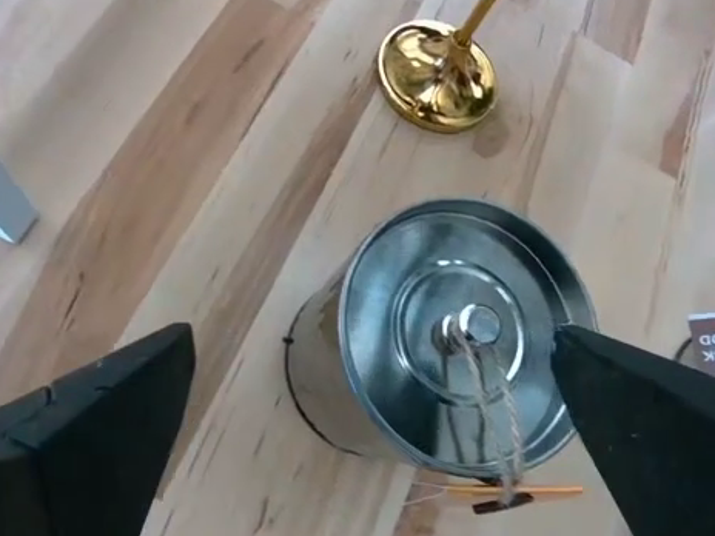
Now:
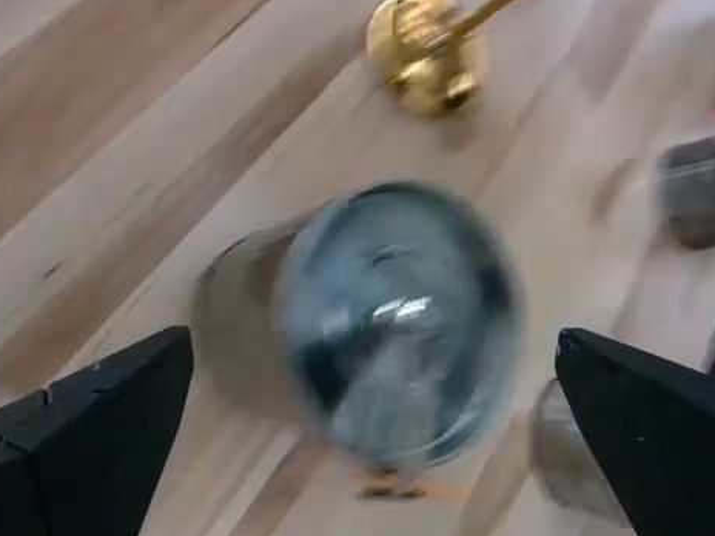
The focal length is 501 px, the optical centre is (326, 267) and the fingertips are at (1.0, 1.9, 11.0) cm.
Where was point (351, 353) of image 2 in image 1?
[422, 375]
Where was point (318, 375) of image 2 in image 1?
[394, 403]
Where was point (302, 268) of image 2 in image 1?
[348, 307]
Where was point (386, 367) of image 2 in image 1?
[458, 380]
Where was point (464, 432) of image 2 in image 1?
[556, 427]
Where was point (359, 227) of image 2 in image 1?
[402, 252]
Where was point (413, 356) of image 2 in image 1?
[482, 363]
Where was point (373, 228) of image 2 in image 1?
[416, 250]
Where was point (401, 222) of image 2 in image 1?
[442, 237]
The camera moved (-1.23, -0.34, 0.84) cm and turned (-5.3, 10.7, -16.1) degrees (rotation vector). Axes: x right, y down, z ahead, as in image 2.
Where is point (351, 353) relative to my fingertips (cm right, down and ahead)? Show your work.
In image 1: (422, 375)
Lens distortion: small
Corrected for the turn = (422, 375) rotated by (5.3, -10.7, 16.1) degrees = (301, 335)
Parallax in x = 301 - 351 = -50 px
Pixels from centre = 301 - 326 = -25 px
Depth = (focal length * move right - pixels from centre * move ahead) / parallax = (501 * (-1.23) - (-25) * 0.84) / (-50) = (-616.23 - (-21)) / (-50) = -595.23 / (-50) = 11.9 cm
Right of the camera = (x - centre x) * depth / focal length = (351 - 326) * 11.9 / 501 = 0.6 cm
Down from the camera = (y - centre y) * depth / focal length = (353 - 267) * 11.9 / 501 = 2.0 cm
Offset = (right, down, depth) - fingertips = (0.6, 2.0, 11.9) - (1.0, 1.9, 11.0) = (-0.4, 0.1, 0.9) cm
Is that point where the fingertips would close? maybe
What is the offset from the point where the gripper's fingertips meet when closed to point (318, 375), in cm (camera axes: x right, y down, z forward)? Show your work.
In image 1: (394, 403)
Lens distortion: small
Corrected for the turn = (394, 403) rotated by (5.3, -10.7, 16.1) degrees = (268, 355)
Parallax in x = 268 - 318 = -50 px
Pixels from centre = 268 - 326 = -58 px
Depth = (focal length * move right - pixels from centre * move ahead) / parallax = (501 * (-1.23) - (-58) * 0.84) / (-50) = (-616.23 - (-48.72)) / (-50) = -567.51 / (-50) = 11.4 cm
Right of the camera = (x - centre x) * depth / focal length = (318 - 326) * 11.4 / 501 = -0.2 cm
Down from the camera = (y - centre y) * depth / focal length = (375 - 267) * 11.4 / 501 = 2.5 cm
Offset = (right, down, depth) - fingertips = (-0.2, 2.5, 11.4) - (1.0, 1.9, 11.0) = (-1.2, 0.6, 0.4) cm
Is that point where the fingertips would close? yes
